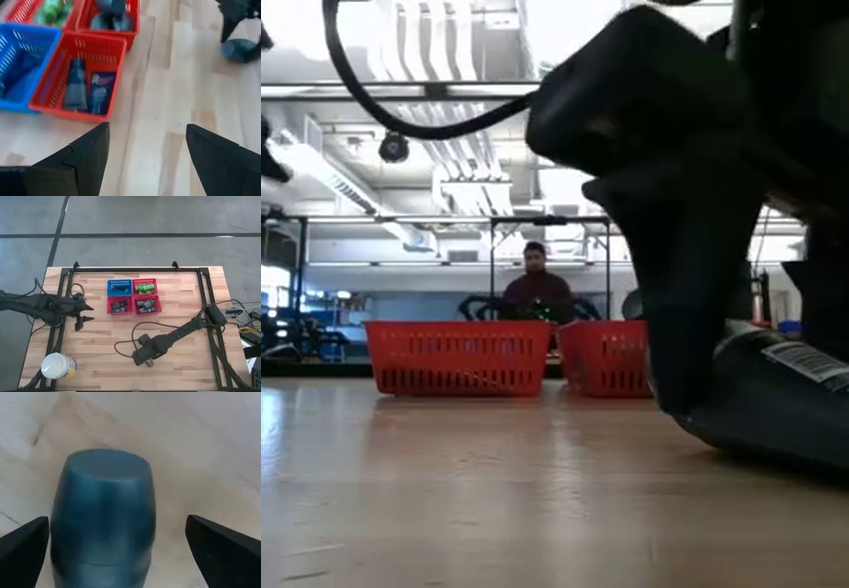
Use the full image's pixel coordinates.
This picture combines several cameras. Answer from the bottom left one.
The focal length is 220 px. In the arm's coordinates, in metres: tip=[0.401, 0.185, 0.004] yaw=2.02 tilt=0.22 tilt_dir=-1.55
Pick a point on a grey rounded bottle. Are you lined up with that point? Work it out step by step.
Grey rounded bottle: at (103, 525)
Spot straight below the gripper: (122, 528)
Error right in the picture ≈ -0.004 m
Error up in the picture ≈ 0.014 m
Picture right, in the arm's axes = (cos(yaw), sin(yaw)) = (cos(2.02), sin(2.02)) = (-0.434, 0.901)
Picture up, in the arm's axes = (-sin(yaw), cos(yaw)) = (-0.901, -0.434)
Move = error right · picture right + error up · picture up = -0.004 · (-0.434, 0.901) + 0.014 · (-0.901, -0.434) = (-0.011, -0.010) m
New position = tip + move = (0.401, 0.185) + (-0.011, -0.010) = (0.390, 0.175) m
Distance to move = √((-0.011)² + (-0.010)²) = 0.015 m
Lined up (within 0.02 m)? 0.015 < 0.02, so yes
